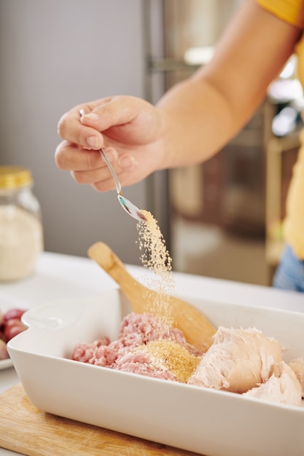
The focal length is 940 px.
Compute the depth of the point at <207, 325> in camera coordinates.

approximately 106.1 centimeters

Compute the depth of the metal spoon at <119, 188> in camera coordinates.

approximately 104.2 centimeters

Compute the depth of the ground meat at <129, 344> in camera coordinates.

approximately 102.0 centimeters

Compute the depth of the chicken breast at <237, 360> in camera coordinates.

approximately 92.2 centimeters

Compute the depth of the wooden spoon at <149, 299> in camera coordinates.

approximately 109.3 centimeters

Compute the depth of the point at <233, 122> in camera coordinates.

approximately 138.6 centimeters

